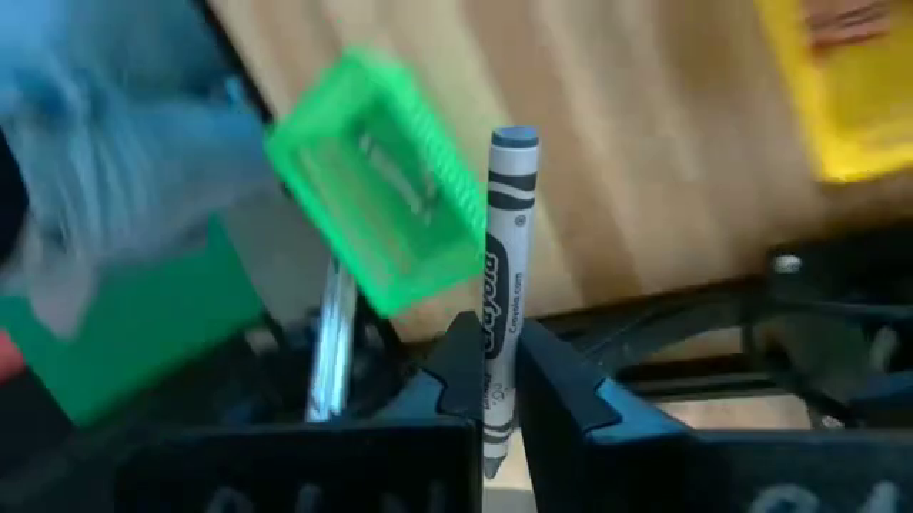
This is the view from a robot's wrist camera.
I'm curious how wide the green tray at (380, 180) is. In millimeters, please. It's about 157 mm across.
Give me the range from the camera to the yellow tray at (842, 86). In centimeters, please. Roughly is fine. It's about 21 cm away.
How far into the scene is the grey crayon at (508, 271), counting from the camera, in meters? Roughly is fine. The camera is 0.09 m from the grey crayon at (508, 271).
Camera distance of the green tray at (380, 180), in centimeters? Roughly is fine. 36 cm, roughly.
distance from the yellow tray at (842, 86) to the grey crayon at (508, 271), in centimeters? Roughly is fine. That's roughly 23 cm.
